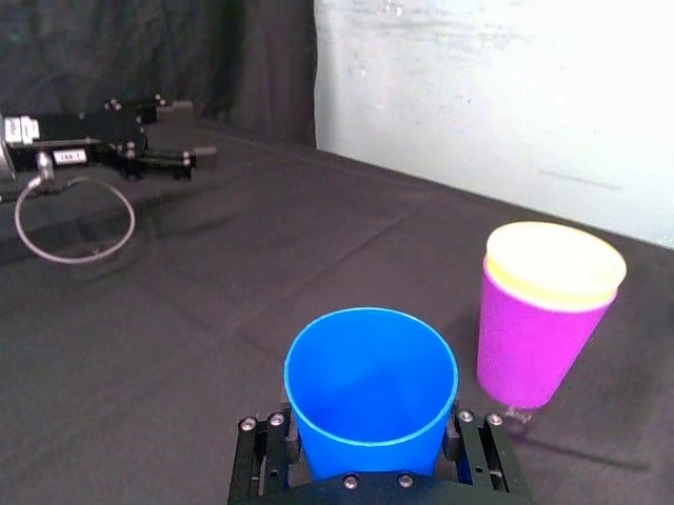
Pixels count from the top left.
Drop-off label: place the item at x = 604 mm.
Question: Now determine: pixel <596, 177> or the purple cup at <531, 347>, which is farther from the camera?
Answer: pixel <596, 177>

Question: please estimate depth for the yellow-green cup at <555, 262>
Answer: 200 mm

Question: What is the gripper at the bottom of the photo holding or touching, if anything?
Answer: The gripper is holding a blue cup.

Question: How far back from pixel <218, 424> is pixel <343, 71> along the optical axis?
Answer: 651 mm

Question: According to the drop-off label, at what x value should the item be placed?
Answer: The item should be placed at x = 604 mm.

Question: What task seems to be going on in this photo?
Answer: A robot seems to be stacking coloured cups.

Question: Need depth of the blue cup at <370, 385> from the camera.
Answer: 182 mm

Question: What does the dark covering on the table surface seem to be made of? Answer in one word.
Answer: Fabric

